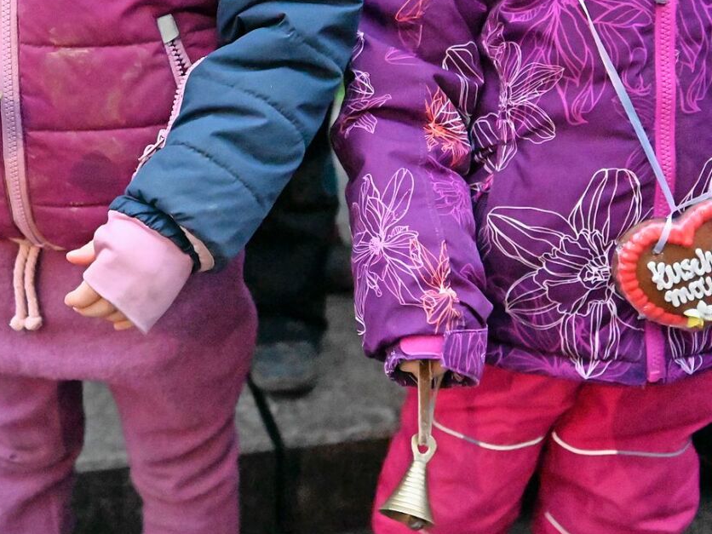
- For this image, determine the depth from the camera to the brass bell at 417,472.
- That's 968 mm.
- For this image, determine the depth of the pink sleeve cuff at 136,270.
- That's 917 mm.
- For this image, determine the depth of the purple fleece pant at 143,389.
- That's 1067 mm.
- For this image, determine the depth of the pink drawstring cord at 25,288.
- That's 1046 mm.
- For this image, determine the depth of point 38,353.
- That's 1061 mm.
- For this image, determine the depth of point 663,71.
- That's 956 mm.
